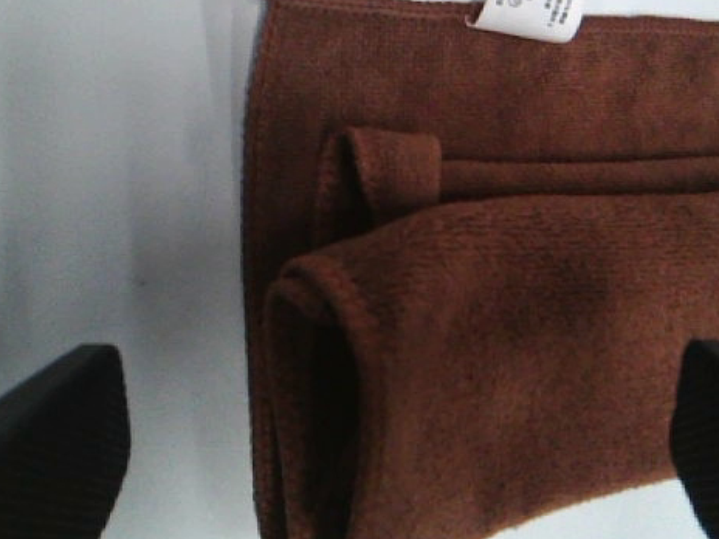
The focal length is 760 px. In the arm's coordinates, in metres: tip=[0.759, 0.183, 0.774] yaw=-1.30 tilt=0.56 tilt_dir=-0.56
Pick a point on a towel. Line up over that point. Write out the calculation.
Towel: at (495, 223)
Going straight down, the gripper lands at: (391, 392)
Gap right in the image: about 0.029 m
Gap up in the image: about 0.026 m
Image right, in the arm's axes = (cos(yaw), sin(yaw)) = (cos(-1.30), sin(-1.30)) = (0.267, -0.964)
Image up, in the arm's axes = (-sin(yaw), cos(yaw)) = (0.964, 0.267)
Move = gap right * image right + gap up * image up = 0.029 * (0.267, -0.964) + 0.026 * (0.964, 0.267) = (0.033, -0.021) m
New position = tip + move = (0.759, 0.183) + (0.033, -0.021) = (0.792, 0.162) m
Length of the move = sqrt(0.033^2 + (-0.021)^2) = 0.039 m
Lined up already (within 0.02 m)? 0.039 >= 0.02, so no
